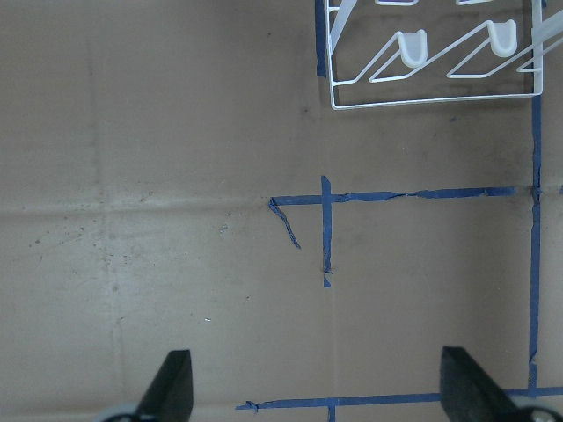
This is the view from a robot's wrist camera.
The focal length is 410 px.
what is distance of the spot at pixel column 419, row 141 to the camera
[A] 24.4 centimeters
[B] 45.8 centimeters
[B] 45.8 centimeters
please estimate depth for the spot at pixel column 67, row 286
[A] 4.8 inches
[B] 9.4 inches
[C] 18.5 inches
[C] 18.5 inches
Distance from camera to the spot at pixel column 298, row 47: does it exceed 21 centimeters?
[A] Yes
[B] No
[A] Yes
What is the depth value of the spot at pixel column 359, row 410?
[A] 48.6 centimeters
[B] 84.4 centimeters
[A] 48.6 centimeters
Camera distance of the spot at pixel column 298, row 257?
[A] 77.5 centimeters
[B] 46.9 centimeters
[B] 46.9 centimeters
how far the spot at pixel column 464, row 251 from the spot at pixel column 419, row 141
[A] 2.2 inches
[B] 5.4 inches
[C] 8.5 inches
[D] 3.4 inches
[B] 5.4 inches
